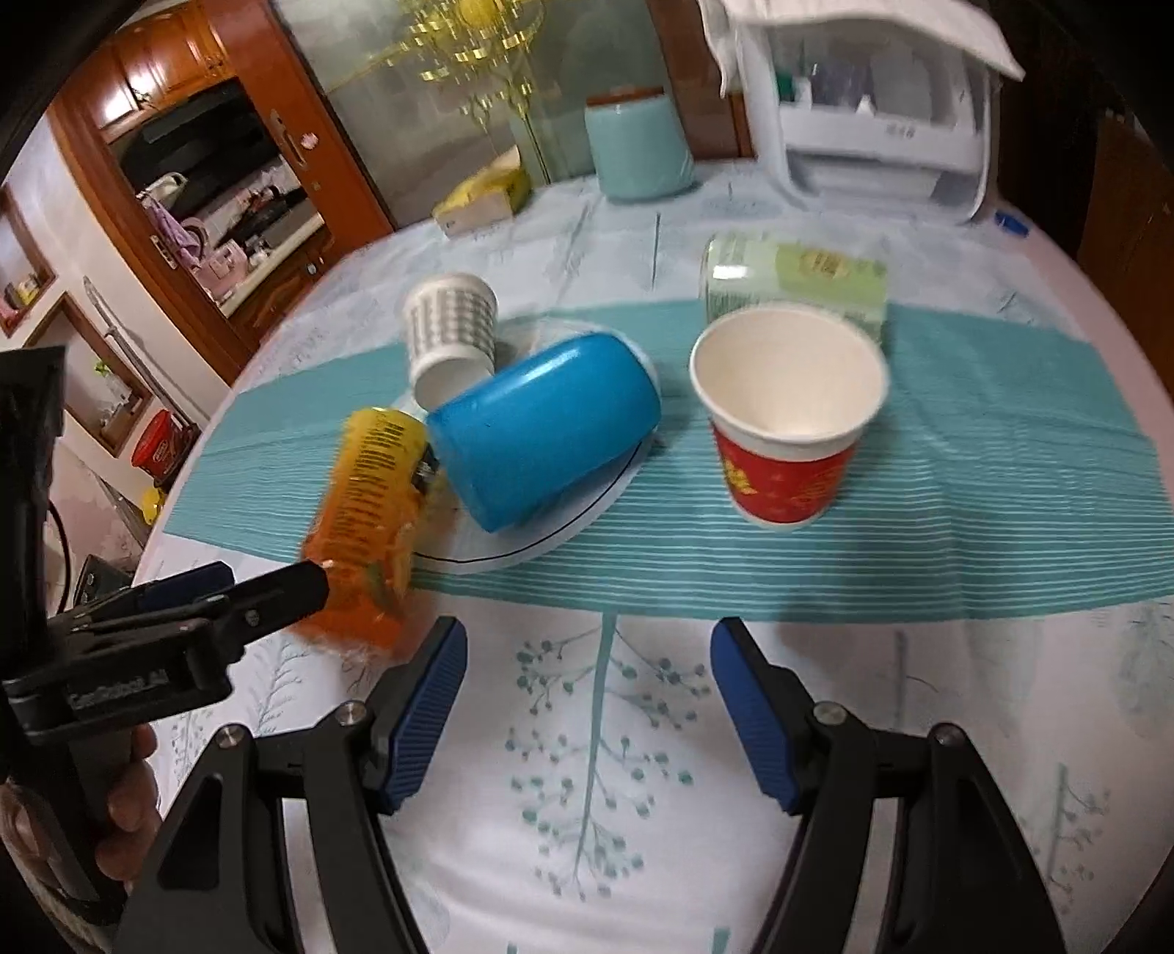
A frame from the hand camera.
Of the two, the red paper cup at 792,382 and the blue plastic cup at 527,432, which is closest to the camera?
the red paper cup
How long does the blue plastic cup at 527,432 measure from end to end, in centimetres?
10.3 centimetres
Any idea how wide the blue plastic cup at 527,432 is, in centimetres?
6.3 centimetres
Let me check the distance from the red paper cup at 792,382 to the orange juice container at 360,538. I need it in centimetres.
19.6 centimetres
